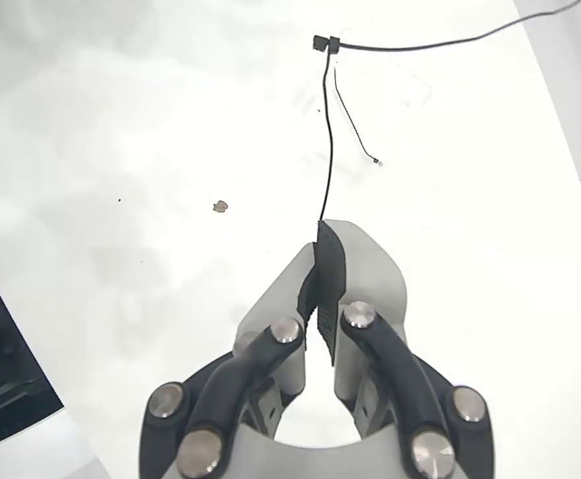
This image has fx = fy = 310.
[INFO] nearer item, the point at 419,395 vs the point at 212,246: the point at 419,395
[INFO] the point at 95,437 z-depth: 13.3 inches
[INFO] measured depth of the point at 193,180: 12.3 inches
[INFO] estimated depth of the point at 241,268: 12.5 inches
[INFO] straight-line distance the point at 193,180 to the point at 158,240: 2.6 inches
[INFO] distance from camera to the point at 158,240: 12.5 inches
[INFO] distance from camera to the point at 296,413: 13.0 inches
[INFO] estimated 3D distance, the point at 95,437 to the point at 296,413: 7.9 inches
